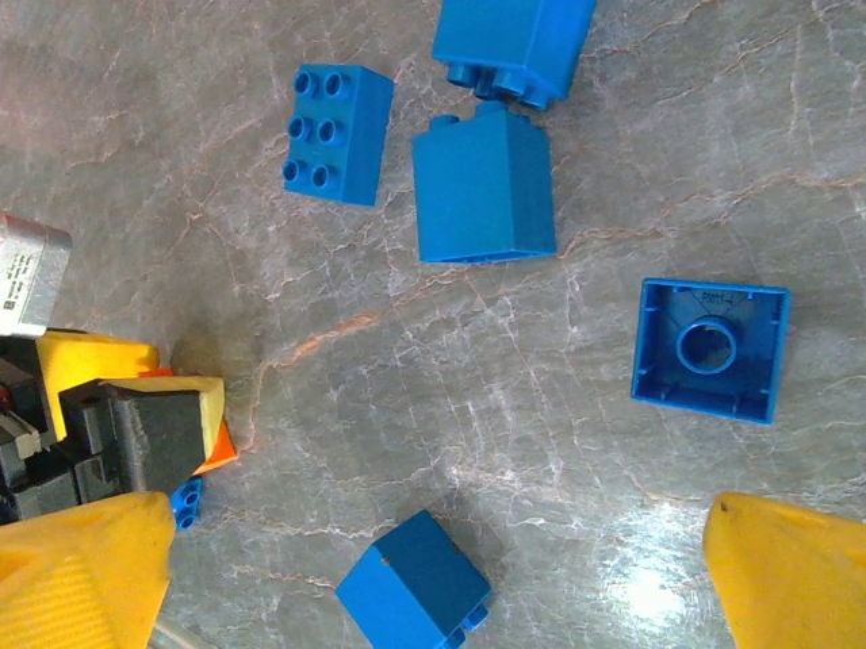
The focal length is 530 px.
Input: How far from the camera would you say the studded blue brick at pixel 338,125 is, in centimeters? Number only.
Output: 18.8
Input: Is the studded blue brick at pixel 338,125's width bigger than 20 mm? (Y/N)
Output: Y
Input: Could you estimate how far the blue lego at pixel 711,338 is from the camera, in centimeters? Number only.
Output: 13.4
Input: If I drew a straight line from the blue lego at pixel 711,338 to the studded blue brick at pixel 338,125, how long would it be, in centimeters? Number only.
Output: 13.9
